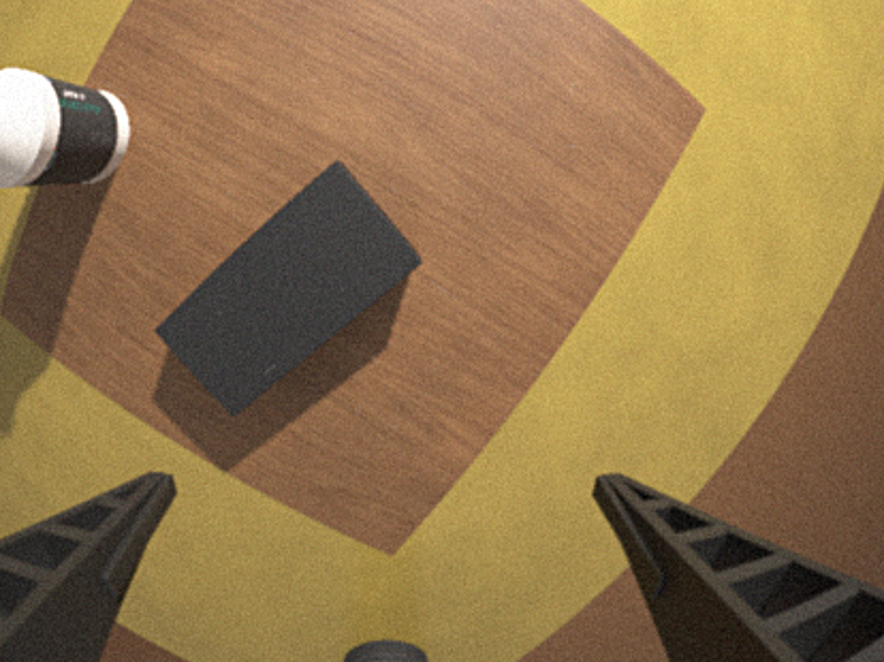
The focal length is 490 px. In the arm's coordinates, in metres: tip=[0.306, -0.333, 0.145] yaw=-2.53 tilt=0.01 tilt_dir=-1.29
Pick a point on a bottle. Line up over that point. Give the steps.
Bottle: at (33, 131)
Spot straight below the gripper: (383, 276)
Offset right in the picture ≈ -0.184 m
Offset up in the picture ≈ 0.091 m
Picture right, in the arm's axes = (cos(yaw), sin(yaw)) = (cos(-2.53), sin(-2.53)) = (-0.819, -0.574)
Picture up, in the arm's axes = (-sin(yaw), cos(yaw)) = (0.574, -0.819)
Move = offset right · picture right + offset up · picture up = -0.184 · (-0.819, -0.574) + 0.091 · (0.574, -0.819) = (0.203, 0.031) m
Target = tip + move = (0.306, -0.333) + (0.203, 0.031) = (0.509, -0.302) m
Length of the move = √(0.203² + 0.031²) = 0.205 m
Already lined up (within 0.02 m)? 0.205 ≥ 0.02, so no
